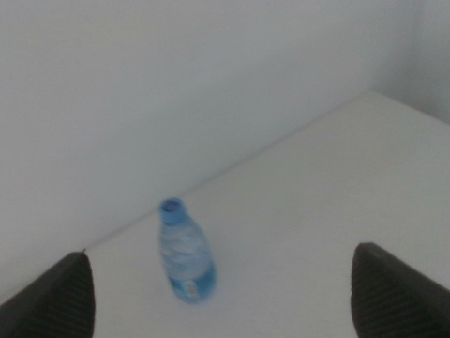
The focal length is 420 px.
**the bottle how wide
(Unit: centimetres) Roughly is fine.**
6 cm

